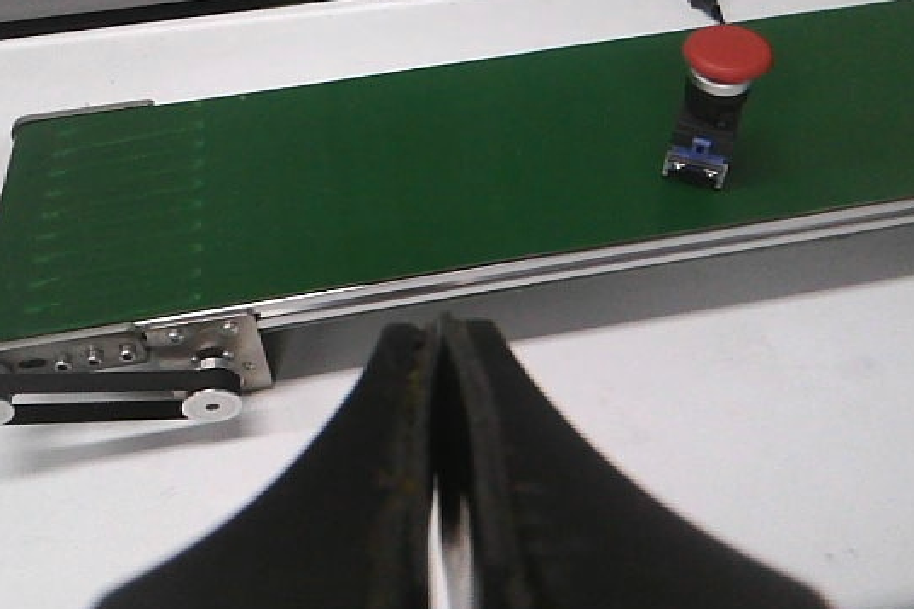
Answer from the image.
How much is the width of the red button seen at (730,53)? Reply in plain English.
About 3.8 cm, judging by the image.
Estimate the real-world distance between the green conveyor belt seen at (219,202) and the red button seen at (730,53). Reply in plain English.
I'd say 25.8 cm.
